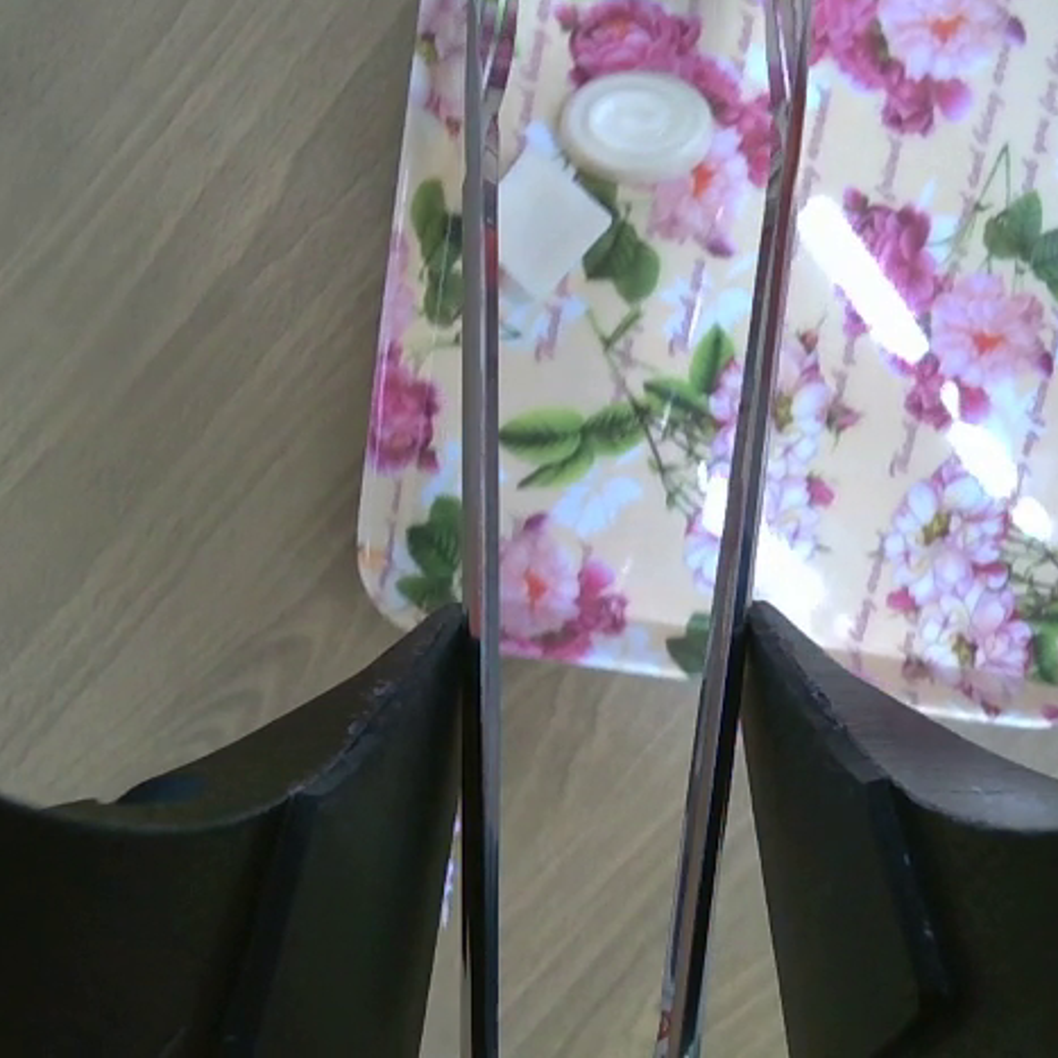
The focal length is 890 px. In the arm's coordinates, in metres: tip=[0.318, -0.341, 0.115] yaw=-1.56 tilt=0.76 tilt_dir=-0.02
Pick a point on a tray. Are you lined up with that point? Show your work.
Tray: at (1031, 161)
Where the gripper would land if it went straight down: (598, 540)
Offset right in the image ≈ 0.116 m
Offset up in the image ≈ 0.101 m
Image right, in the arm's axes = (cos(yaw), sin(yaw)) = (cos(-1.56), sin(-1.56)) = (0.011, -1.000)
Image up, in the arm's axes = (-sin(yaw), cos(yaw)) = (1.000, 0.011)
Move = offset right * image right + offset up * image up = 0.116 * (0.011, -1.000) + 0.101 * (1.000, 0.011) = (0.102, -0.115) m
New position = tip + move = (0.318, -0.341) + (0.102, -0.115) = (0.420, -0.456) m
Distance to move = sqrt(0.102^2 + (-0.115)^2) = 0.154 m
Lined up (within 0.02 m)? 0.154 >= 0.02, so no
